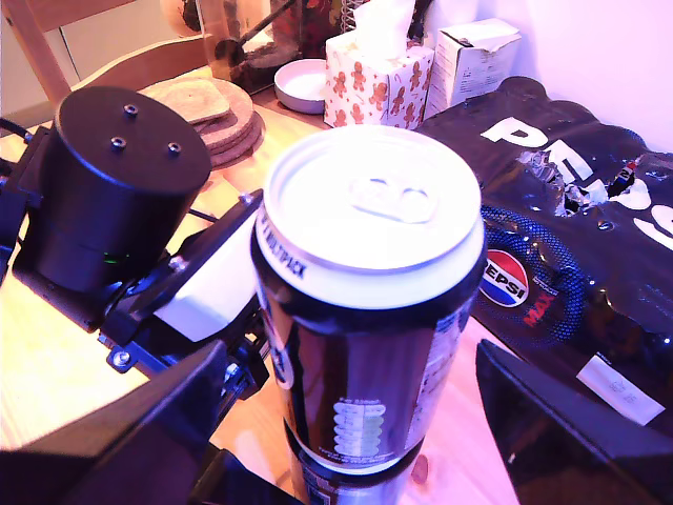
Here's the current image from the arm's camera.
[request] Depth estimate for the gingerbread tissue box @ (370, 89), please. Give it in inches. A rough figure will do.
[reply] 25 inches
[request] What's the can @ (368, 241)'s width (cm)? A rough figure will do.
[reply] 6 centimetres
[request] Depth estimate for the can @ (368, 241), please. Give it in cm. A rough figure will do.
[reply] 11 centimetres
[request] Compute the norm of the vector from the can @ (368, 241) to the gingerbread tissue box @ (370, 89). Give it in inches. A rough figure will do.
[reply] 22 inches
